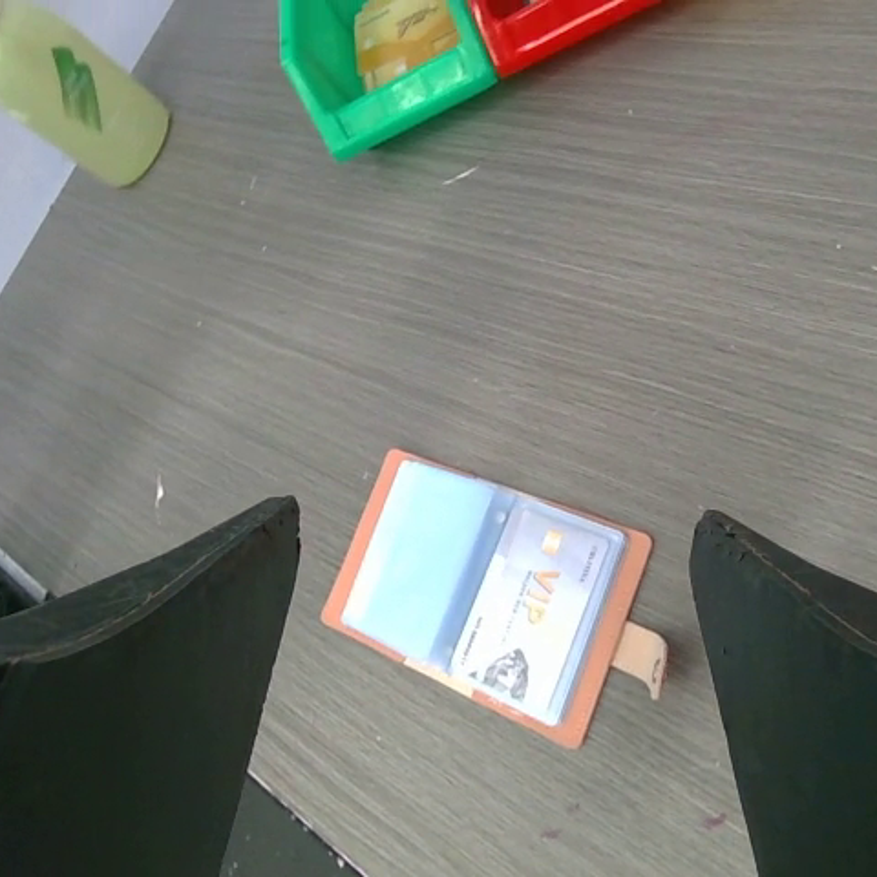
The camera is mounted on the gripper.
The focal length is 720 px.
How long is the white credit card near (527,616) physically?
8.9cm

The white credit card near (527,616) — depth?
34.5cm

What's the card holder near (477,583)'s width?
10.2cm

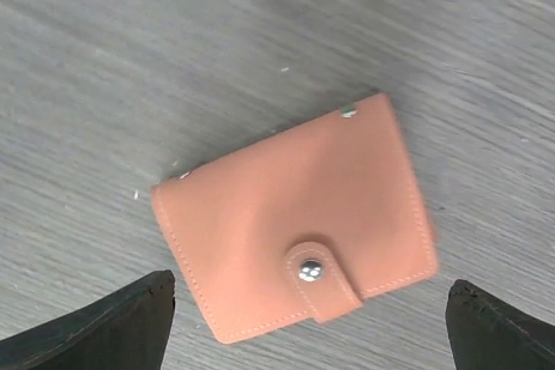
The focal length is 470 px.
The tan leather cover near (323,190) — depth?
18.9cm

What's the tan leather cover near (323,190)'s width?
10.4cm

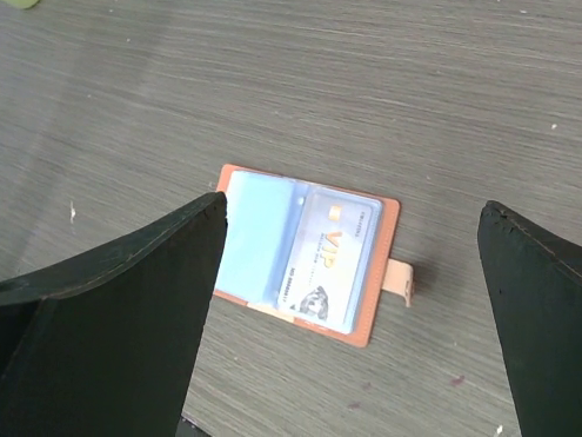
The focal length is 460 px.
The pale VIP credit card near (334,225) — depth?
33.9cm

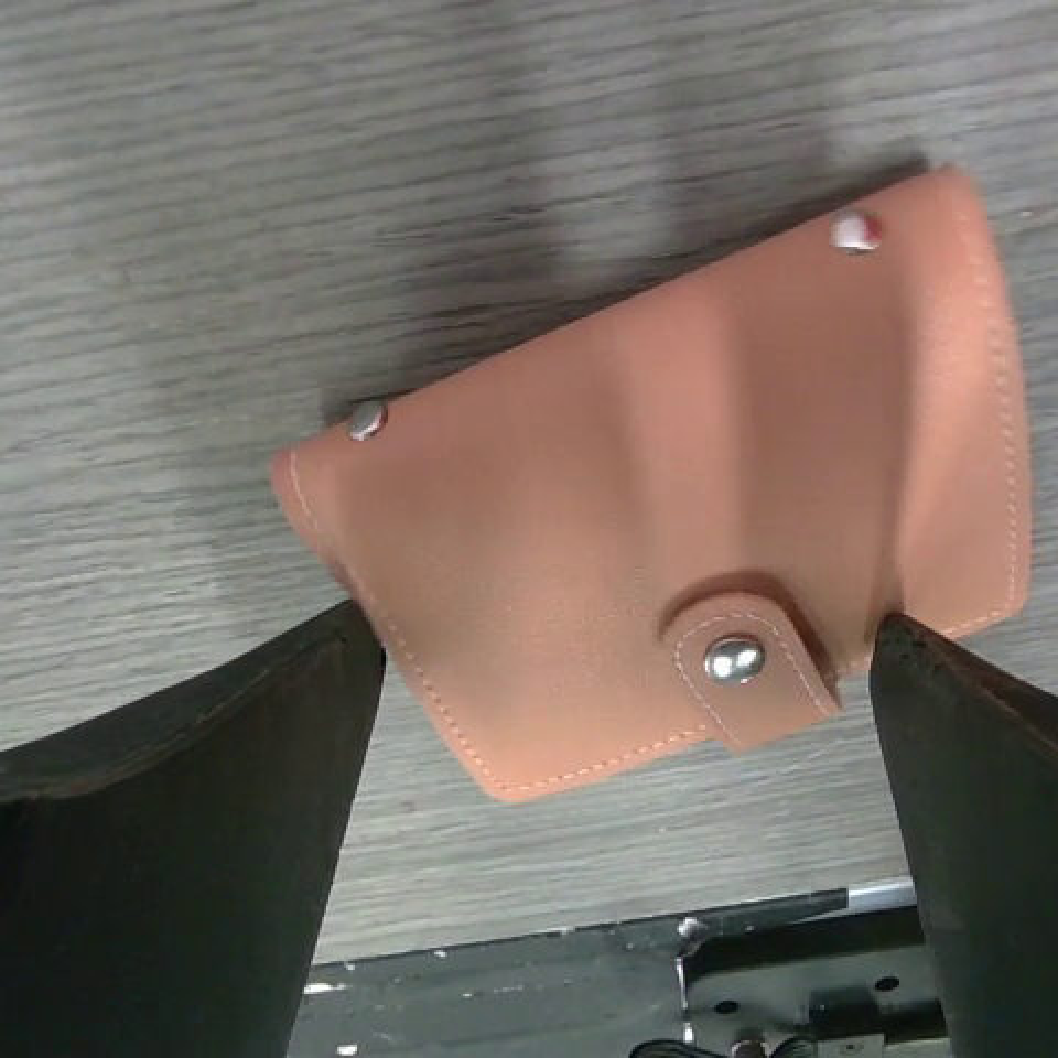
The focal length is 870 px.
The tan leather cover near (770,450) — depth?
12.8cm

